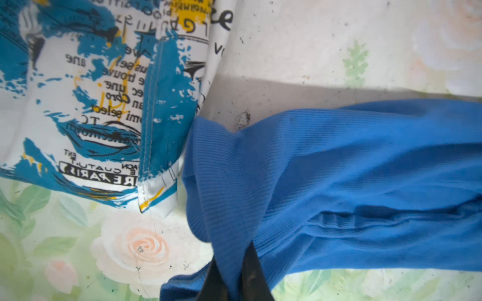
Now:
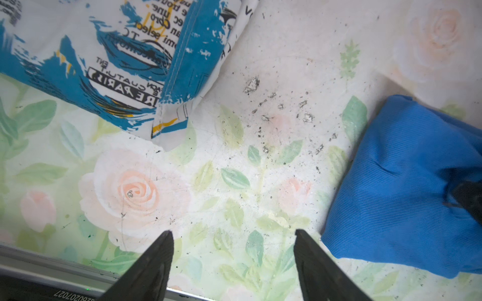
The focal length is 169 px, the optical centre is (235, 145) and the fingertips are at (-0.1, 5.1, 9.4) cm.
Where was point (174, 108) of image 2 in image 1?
[158, 179]
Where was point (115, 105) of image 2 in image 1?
[95, 192]
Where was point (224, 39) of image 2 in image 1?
[195, 95]
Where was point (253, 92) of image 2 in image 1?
[246, 127]
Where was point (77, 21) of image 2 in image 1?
[33, 120]
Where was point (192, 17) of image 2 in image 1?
[152, 84]
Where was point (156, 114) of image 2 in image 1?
[139, 193]
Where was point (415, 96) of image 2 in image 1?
[446, 89]
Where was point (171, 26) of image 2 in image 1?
[131, 100]
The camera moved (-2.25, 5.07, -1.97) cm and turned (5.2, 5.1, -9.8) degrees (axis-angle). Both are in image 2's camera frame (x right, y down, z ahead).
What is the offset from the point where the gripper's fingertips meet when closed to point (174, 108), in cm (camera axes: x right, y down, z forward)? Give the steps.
In image 1: (158, 179)
Lens distortion: small
With the camera's turn undone = (158, 179) rotated by (-5.2, -5.1, 9.8) degrees = (131, 181)
Disparity in y = 181 − 108 = 73 px
Pixels from centre = 181 − 145 = 36 px
Depth = (focal length × move down − pixels from centre × move ahead) ÷ disparity = (169 × 5.07 − 36 × (-1.97)) ÷ 73 = (856.83 − (-70.92)) ÷ 73 = 927.75 ÷ 73 = 12.7 cm
Right of the camera ≈ -4.5 cm
Down from the camera ≈ -2.6 cm
From the fingertips = (right, down, depth) − fingertips = (-4.5, -2.6, 12.7) − (-0.1, 5.1, 9.4) = (-4.4, -7.7, 3.3) cm
Would the fingertips close on that exact spot? no
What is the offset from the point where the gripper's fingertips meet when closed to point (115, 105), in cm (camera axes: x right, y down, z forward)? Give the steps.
In image 1: (95, 192)
Lens distortion: small
With the camera's turn undone = (95, 192) rotated by (-5.2, -5.1, 9.8) degrees = (55, 185)
Disparity in y = 185 − 105 = 80 px
Pixels from centre = 185 − 145 = 40 px
Depth = (focal length × move down − pixels from centre × move ahead) ÷ disparity = (169 × 5.07 − 40 × (-1.97)) ÷ 80 = (856.83 − (-78.8)) ÷ 80 = 935.63 ÷ 80 = 11.7 cm
Right of the camera ≈ -8.3 cm
Down from the camera ≈ -2.6 cm
From the fingertips = (right, down, depth) − fingertips = (-8.3, -2.6, 11.7) − (-0.1, 5.1, 9.4) = (-8.2, -7.7, 2.3) cm
Would the fingertips close on that exact spot? no
